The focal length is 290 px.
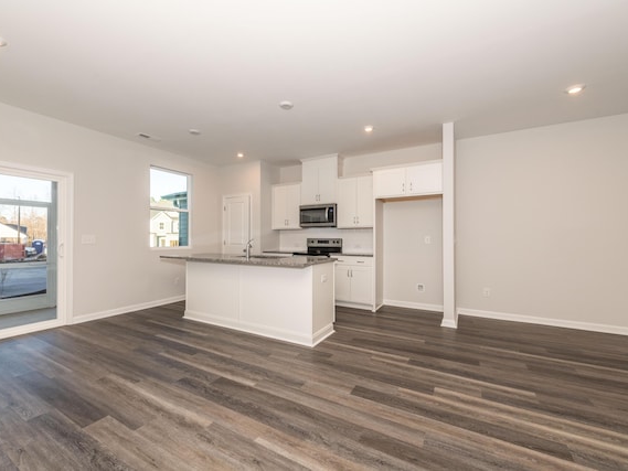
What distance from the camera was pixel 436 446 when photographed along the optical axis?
173 cm

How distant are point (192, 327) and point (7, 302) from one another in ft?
7.61

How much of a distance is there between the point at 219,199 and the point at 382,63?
4.63m

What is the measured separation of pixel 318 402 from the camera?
214cm

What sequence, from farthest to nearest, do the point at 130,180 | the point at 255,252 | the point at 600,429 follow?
the point at 255,252 > the point at 130,180 > the point at 600,429

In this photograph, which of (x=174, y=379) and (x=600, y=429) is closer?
(x=600, y=429)

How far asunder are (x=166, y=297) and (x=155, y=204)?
66.8 inches

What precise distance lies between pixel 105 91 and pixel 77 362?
2.80 meters

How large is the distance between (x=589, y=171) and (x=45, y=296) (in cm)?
751

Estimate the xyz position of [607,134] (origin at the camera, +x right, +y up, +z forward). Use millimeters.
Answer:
(3791, 1315, 3867)

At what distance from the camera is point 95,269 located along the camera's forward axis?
4.11 meters

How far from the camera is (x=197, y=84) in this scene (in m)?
2.89

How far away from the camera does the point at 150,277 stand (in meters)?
4.87

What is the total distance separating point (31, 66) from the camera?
2.53m

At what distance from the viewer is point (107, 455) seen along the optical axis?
157 centimetres

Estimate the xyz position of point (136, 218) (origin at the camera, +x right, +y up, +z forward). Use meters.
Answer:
(-2.98, 0.28, 4.65)

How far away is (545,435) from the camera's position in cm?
185

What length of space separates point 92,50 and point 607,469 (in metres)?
4.51

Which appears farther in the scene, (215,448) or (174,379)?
(174,379)

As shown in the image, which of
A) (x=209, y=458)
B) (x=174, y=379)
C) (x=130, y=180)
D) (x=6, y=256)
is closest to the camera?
(x=209, y=458)

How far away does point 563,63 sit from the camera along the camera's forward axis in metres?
2.64

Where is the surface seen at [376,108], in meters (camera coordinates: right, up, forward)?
(0.75, 1.54, 3.50)
